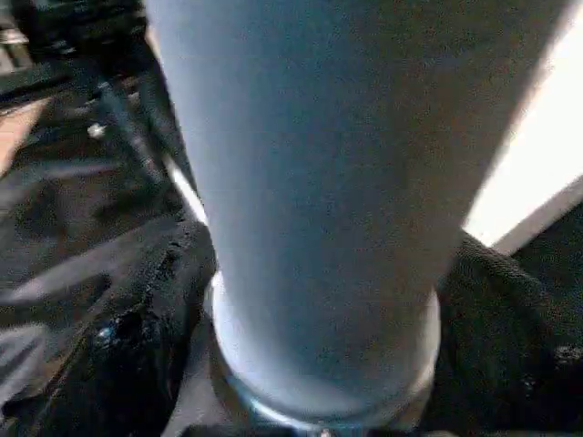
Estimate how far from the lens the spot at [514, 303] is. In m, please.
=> 0.067 m
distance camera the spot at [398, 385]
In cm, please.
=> 7.1 cm
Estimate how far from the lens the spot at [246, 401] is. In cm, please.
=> 7.6 cm
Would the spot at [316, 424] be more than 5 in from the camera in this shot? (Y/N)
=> N
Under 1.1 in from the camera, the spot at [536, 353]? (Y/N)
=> N
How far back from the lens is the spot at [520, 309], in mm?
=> 65 mm
